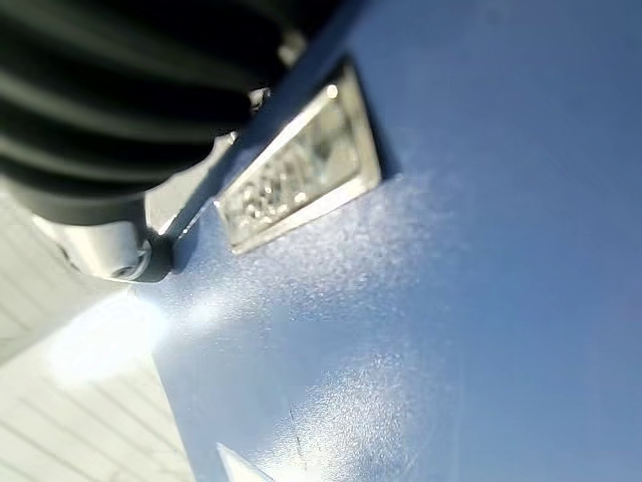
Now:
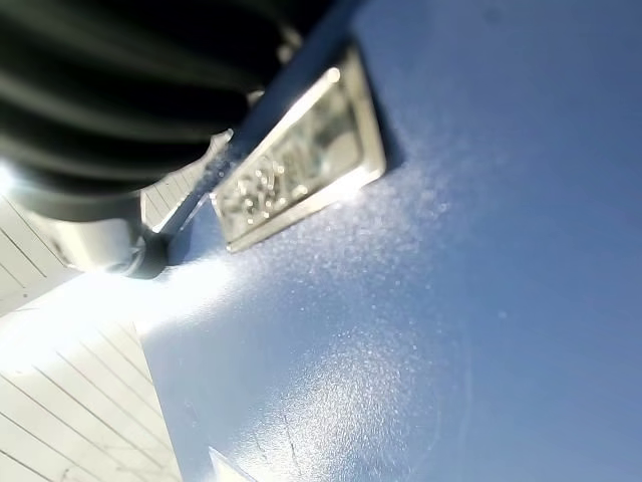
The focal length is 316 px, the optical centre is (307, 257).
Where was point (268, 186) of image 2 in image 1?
moved
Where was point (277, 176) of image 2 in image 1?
moved
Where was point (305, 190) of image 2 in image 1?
moved
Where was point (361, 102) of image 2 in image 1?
moved
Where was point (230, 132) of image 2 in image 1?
on the gripper
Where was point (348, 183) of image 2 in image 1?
moved
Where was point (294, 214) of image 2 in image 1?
moved
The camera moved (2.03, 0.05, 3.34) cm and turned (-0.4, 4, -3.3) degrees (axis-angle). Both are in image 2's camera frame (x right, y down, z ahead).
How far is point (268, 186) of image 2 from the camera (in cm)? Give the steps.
Match in image 1: it moved, so can't triangulate
Depth by eye: about 8.6 cm
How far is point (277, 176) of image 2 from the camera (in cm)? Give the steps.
Match in image 1: it moved, so can't triangulate
Depth by eye: about 8.2 cm
